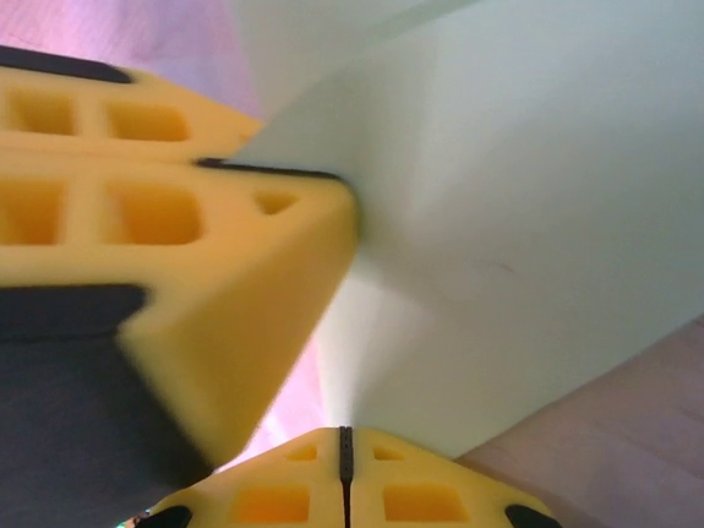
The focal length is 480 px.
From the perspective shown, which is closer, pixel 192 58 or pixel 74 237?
pixel 74 237

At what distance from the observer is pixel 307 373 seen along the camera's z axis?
0.365 feet

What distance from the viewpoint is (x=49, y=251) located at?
43 mm

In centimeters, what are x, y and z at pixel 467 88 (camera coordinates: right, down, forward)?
(1.3, -2.0, 5.6)

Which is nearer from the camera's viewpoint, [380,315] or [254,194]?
[254,194]

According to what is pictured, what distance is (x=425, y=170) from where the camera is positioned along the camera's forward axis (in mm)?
65

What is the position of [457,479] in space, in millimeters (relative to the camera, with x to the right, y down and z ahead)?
(15, 31, 69)

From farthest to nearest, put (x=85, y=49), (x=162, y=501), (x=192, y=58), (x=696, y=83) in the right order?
(x=85, y=49) → (x=192, y=58) → (x=162, y=501) → (x=696, y=83)

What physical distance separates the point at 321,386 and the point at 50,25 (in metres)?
0.15

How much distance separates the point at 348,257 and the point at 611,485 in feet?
0.15

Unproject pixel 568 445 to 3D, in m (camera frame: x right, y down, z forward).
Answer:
(0.029, 0.024, 0.064)

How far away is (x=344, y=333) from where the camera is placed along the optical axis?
0.09 metres

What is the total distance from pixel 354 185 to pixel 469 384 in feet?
0.11

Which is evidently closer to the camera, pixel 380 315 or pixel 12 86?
pixel 12 86

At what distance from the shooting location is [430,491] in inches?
2.71

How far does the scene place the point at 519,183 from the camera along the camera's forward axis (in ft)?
0.18

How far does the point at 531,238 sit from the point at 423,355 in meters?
0.03

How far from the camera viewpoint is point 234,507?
0.208ft

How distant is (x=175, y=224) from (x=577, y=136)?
4.6 centimetres

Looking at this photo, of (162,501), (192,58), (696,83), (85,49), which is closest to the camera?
(696,83)

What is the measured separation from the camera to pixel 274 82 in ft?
0.27

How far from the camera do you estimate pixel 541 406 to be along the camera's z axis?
6.5cm
